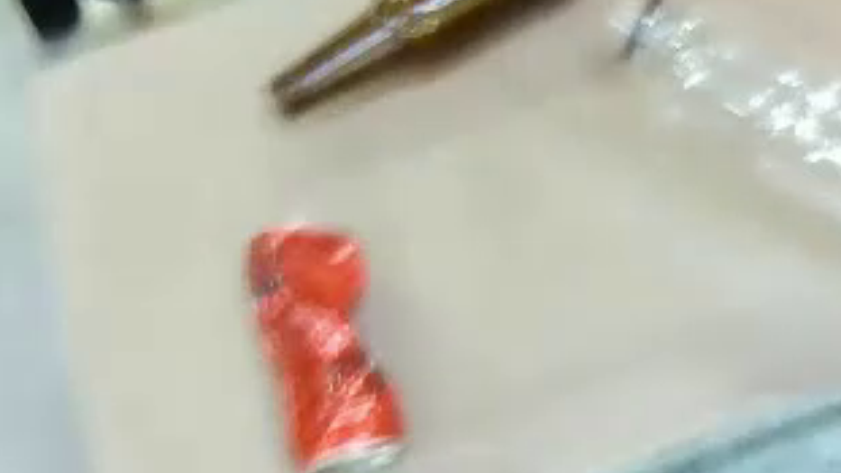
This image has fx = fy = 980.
Input: Whats the length of the crushed red can
Output: 4.6 inches
